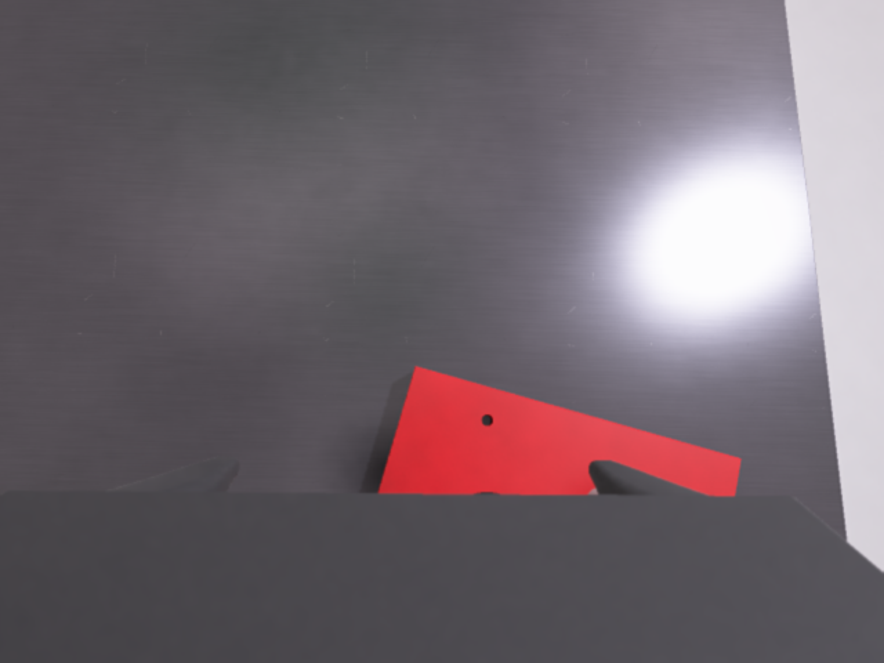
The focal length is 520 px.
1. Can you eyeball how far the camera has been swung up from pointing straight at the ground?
11 deg
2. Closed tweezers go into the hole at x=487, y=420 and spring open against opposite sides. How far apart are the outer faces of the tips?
7 mm
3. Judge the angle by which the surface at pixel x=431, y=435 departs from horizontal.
0 deg
